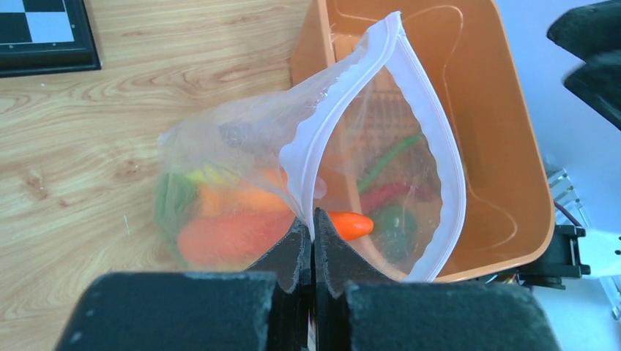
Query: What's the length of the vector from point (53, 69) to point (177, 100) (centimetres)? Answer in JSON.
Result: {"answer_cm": 13.2}
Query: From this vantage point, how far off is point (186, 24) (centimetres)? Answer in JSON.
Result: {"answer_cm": 43.2}
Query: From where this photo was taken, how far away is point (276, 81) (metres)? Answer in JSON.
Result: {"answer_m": 0.466}
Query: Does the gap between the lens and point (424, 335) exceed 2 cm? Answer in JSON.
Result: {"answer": true}
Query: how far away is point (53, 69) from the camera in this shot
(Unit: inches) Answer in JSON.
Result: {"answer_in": 14.0}
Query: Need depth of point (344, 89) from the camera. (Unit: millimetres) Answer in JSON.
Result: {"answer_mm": 126}
